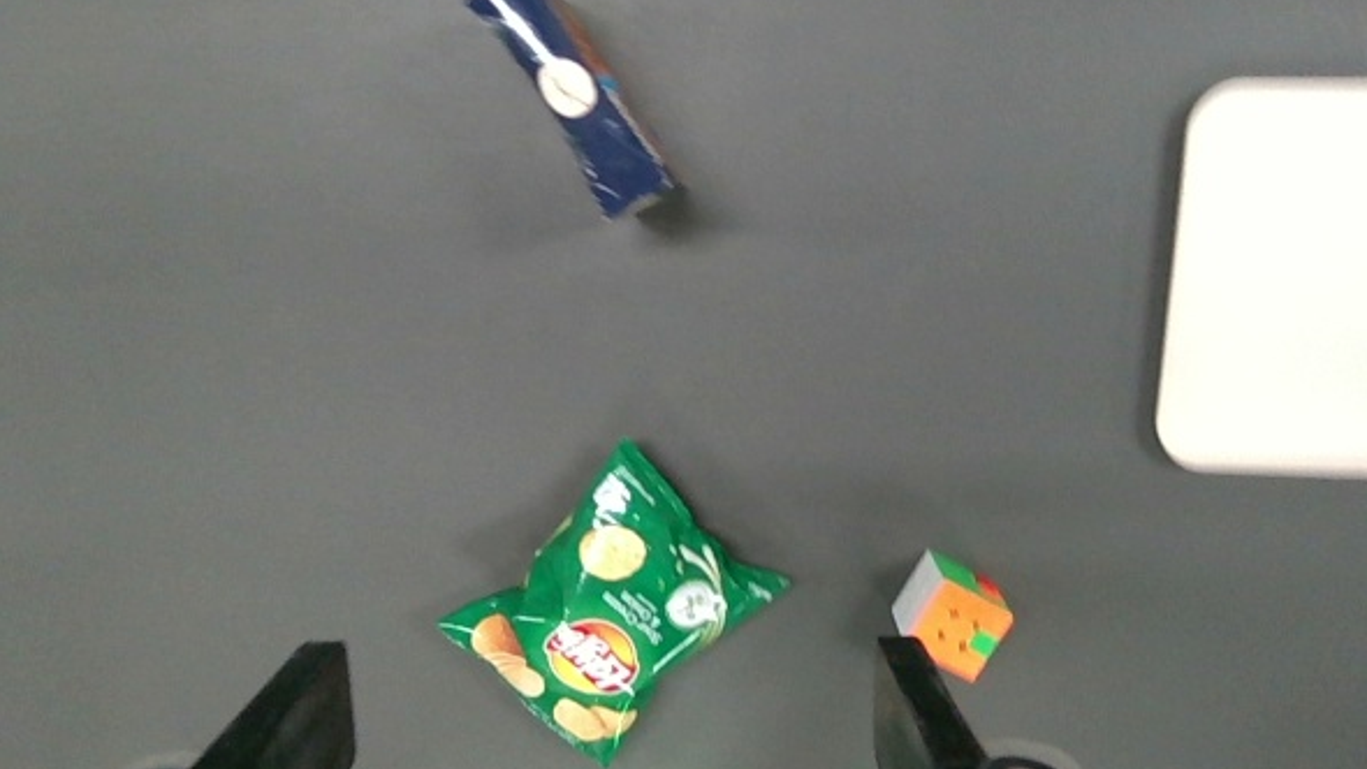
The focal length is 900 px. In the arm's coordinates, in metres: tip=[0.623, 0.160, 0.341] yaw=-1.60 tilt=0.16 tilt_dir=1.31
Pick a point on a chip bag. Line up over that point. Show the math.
Chip bag: at (615, 605)
Spot straight below the gripper: (755, 341)
Offset right in the picture ≈ -0.090 m
Offset up in the picture ≈ -0.170 m
Picture right, in the arm's axes = (cos(yaw), sin(yaw)) = (cos(-1.60), sin(-1.60)) = (-0.029, -1.000)
Picture up, in the arm's axes = (-sin(yaw), cos(yaw)) = (1.000, -0.029)
Move = offset right × picture right + offset up × picture up = -0.090 × (-0.029, -1.000) + (-0.170) × (1.000, -0.029) = (-0.167, 0.095) m
New position = tip + move = (0.623, 0.160) + (-0.167, 0.095) = (0.456, 0.255) m
Length of the move = √((-0.167)² + 0.095²) = 0.192 m
Lined up before the move (within 0.02 m)? 0.192 ≥ 0.02, so no
